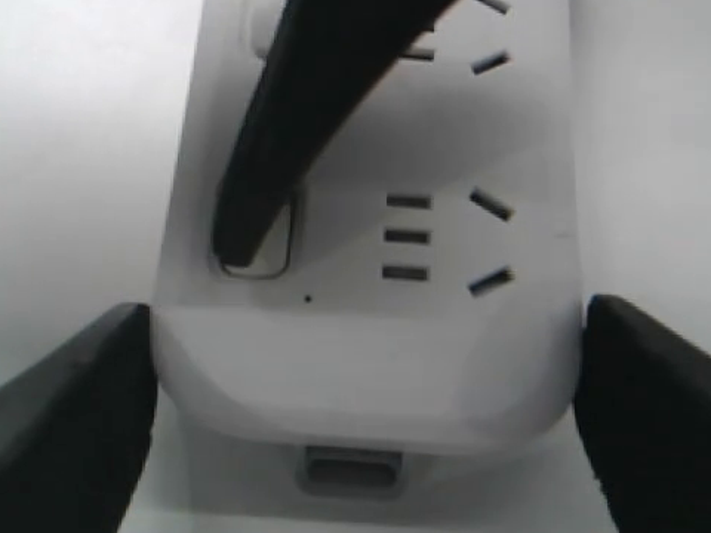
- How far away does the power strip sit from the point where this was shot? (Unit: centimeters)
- 10.4 cm
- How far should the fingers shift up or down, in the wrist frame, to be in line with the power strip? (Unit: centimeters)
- up 1.8 cm
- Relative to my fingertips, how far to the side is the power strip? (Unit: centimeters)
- right 0.5 cm
